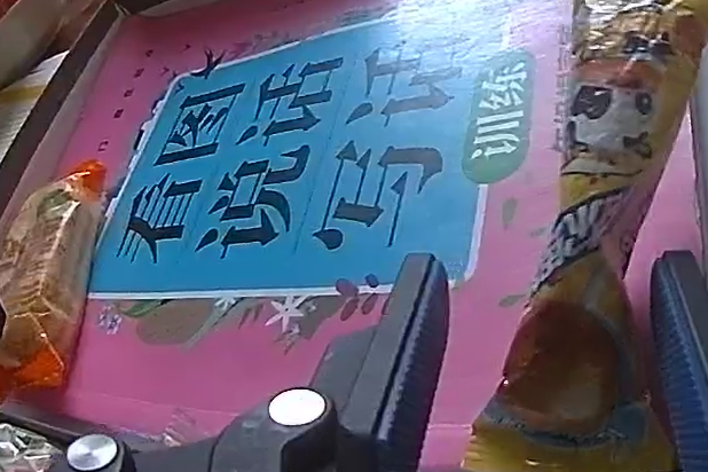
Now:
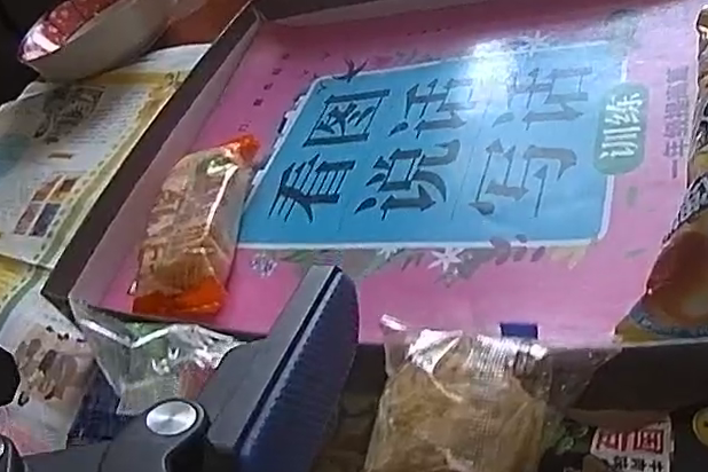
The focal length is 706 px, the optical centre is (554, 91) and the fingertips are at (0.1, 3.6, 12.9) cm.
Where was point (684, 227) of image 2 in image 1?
[546, 290]
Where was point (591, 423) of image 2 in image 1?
out of view
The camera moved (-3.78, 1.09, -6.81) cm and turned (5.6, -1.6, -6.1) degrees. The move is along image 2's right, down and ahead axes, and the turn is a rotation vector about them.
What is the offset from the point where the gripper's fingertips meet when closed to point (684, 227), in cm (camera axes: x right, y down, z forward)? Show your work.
Match in image 1: (546, 290)
Lens distortion: small
With the camera's turn undone = (546, 290) rotated by (-5.6, 1.6, 6.1) degrees = (540, 366)
Disparity in x = 540 - 684 = -144 px
Pixels from centre = 540 - 554 = -14 px
Depth = (focal length * move right - pixels from centre * move ahead) / disparity = (706 * (-3.78) - (-14) * (-6.81)) / (-144) = (-2668.68 - 95.34) / (-144) = -2764.02 / (-144) = 19.2 cm
Right of the camera = (x - centre x) * depth / focal length = (684 - 554) * 19.2 / 706 = 3.5 cm
Down from the camera = (y - centre y) * depth / focal length = (227 - 91) * 19.2 / 706 = 3.7 cm
Offset = (right, down, depth) - fingertips = (3.5, 3.7, 19.2) - (0.1, 3.6, 12.9) = (3.4, 0.1, 6.3) cm
Between the fingers? no
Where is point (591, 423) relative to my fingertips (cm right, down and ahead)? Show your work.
Match in image 1: out of view, so can't triangulate
Depth ≈ 16.5 cm
Right of the camera ≈ 0.9 cm
Down from the camera ≈ 8.4 cm
Offset = (right, down, depth) - fingertips = (0.9, 8.4, 16.5) - (0.1, 3.6, 12.9) = (0.8, 4.8, 3.6) cm
Between the fingers? no
